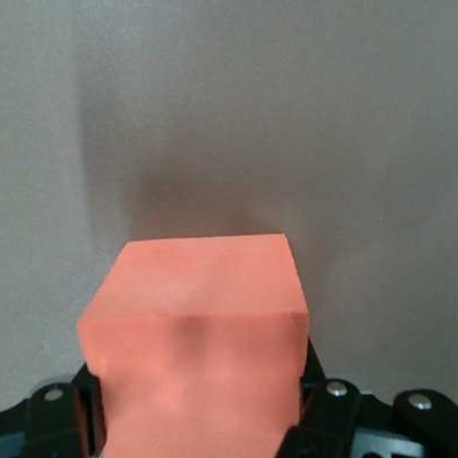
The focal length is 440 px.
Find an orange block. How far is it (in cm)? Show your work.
Pixel: (194, 325)
Opposite edges: (81, 346), (306, 346)
Apparent size = 306 - 81 = 225 px
True size ~ 5.8 cm
Distance = focal length * true size / apparent size = 440 * 5.8 / 225 = 11.3 cm
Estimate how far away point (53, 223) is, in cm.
16.8
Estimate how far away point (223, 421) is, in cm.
11.9
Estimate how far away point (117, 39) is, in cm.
15.3
